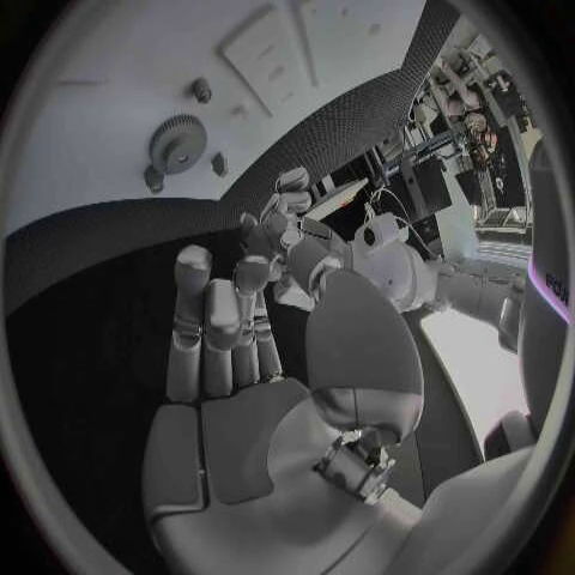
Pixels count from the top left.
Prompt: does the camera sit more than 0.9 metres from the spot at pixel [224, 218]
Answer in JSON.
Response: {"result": false}

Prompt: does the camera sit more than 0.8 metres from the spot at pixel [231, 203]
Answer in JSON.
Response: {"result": false}

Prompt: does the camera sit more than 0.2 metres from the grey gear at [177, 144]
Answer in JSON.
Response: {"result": false}

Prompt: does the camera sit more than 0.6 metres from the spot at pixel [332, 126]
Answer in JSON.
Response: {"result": false}

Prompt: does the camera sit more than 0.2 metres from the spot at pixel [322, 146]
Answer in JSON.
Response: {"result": true}

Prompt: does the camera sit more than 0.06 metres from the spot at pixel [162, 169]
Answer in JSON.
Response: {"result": true}

